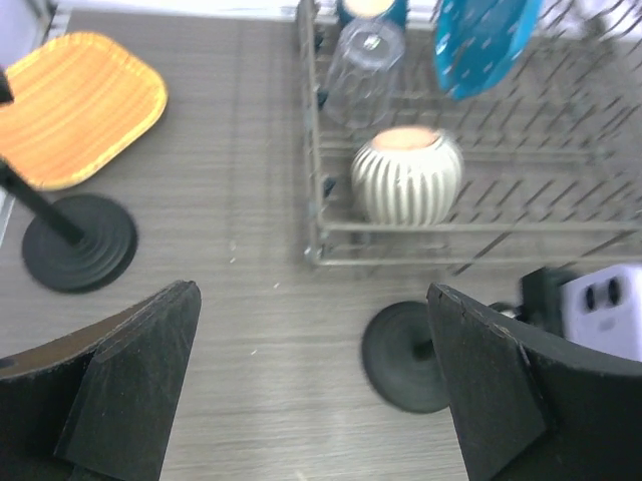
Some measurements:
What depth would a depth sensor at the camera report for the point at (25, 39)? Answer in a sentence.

It's roughly 0.548 metres from the lens.

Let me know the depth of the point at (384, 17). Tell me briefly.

Looks like 0.437 metres.

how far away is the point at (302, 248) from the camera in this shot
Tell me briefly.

0.442 metres or so.

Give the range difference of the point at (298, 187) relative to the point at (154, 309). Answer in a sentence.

It's 0.362 metres farther away.

